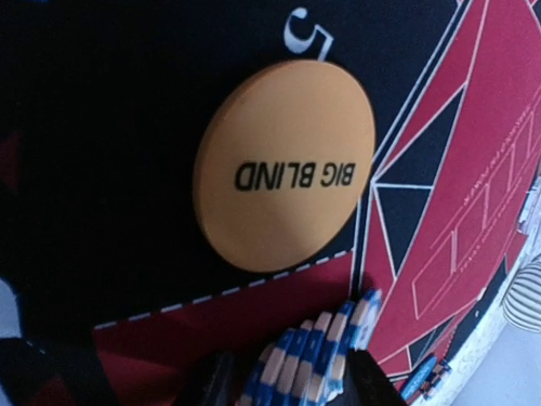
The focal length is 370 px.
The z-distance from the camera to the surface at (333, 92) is 7.6cm.
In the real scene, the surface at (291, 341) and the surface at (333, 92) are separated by 7.1cm, point to point.
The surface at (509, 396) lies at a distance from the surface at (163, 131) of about 98.3cm.
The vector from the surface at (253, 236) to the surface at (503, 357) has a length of 95.0cm.
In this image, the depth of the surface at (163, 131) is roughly 6.1cm.
